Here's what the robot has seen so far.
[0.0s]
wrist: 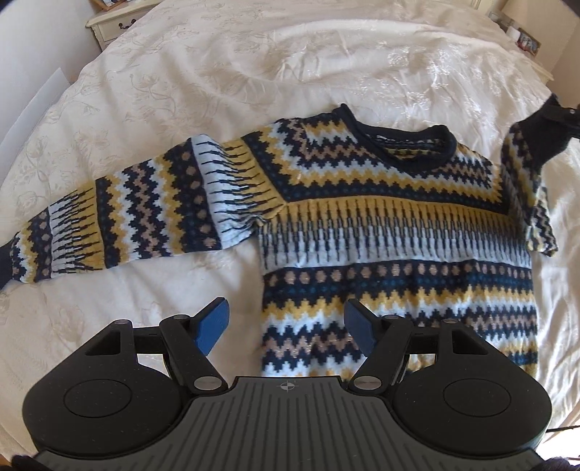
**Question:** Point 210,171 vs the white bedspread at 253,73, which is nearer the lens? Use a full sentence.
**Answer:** Of point 210,171 and the white bedspread at 253,73, the camera is closer to point 210,171.

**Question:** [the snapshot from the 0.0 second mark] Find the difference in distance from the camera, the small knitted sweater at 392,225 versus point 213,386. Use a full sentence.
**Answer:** Behind point 213,386, at a greater camera distance, sits the small knitted sweater at 392,225, by 0.238 meters.

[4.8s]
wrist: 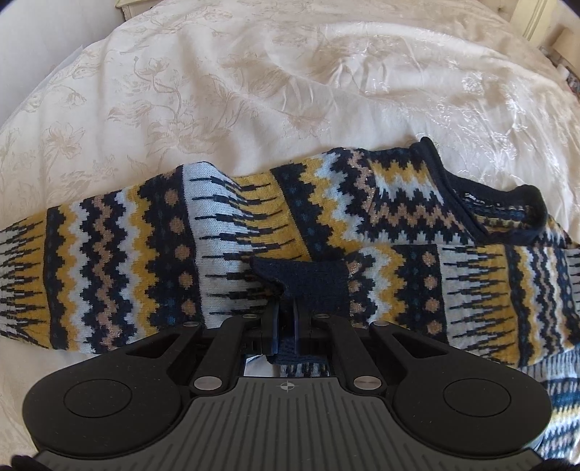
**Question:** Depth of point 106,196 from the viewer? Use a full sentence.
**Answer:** From where the picture was taken, point 106,196 is about 0.171 meters away.

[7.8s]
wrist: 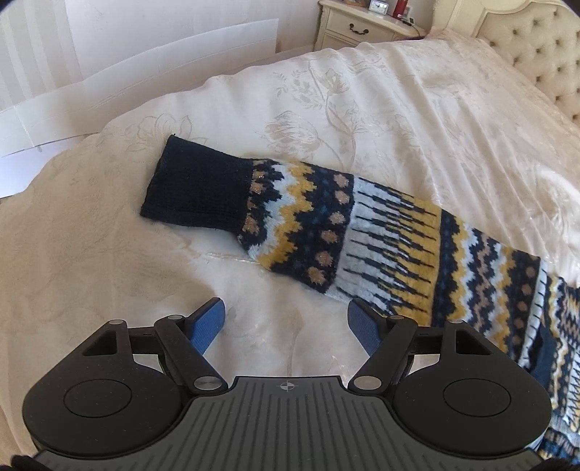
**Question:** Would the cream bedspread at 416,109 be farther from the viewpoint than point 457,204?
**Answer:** yes

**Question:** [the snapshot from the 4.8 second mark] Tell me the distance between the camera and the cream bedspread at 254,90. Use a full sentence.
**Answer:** The cream bedspread at 254,90 appears at a camera distance of 0.256 meters.

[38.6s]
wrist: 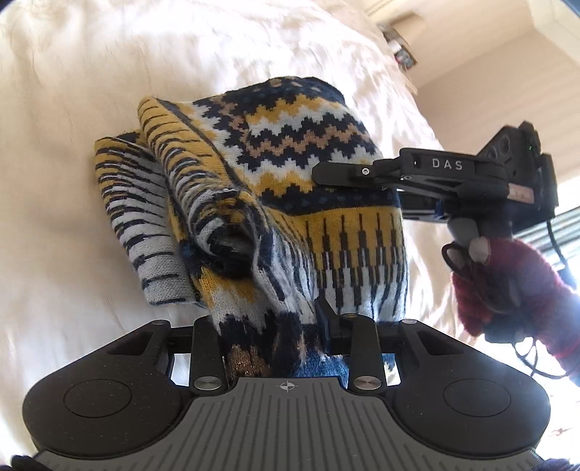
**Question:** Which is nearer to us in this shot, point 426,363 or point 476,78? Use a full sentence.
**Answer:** Of point 426,363 and point 476,78, the shallower in depth is point 426,363.

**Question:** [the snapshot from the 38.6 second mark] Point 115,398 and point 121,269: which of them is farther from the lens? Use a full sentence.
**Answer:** Of point 115,398 and point 121,269, the more distant from the viewpoint is point 121,269.

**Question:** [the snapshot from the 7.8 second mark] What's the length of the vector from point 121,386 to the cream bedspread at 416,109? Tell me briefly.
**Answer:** Straight-line distance, point 121,386 to the cream bedspread at 416,109: 0.407 meters.

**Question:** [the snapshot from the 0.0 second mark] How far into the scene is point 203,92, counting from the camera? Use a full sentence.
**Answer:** Relative to the camera, point 203,92 sits at a depth of 0.351 meters.

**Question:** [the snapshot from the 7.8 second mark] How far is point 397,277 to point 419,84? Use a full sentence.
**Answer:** Taking depth into account, point 397,277 and point 419,84 are 0.356 meters apart.

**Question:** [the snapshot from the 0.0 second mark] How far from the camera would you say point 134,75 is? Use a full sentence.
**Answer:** Looking through the camera, point 134,75 is about 0.386 meters away.

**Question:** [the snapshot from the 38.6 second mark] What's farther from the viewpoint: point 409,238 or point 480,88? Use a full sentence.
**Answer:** When point 409,238 and point 480,88 are compared by camera distance, the farther is point 480,88.

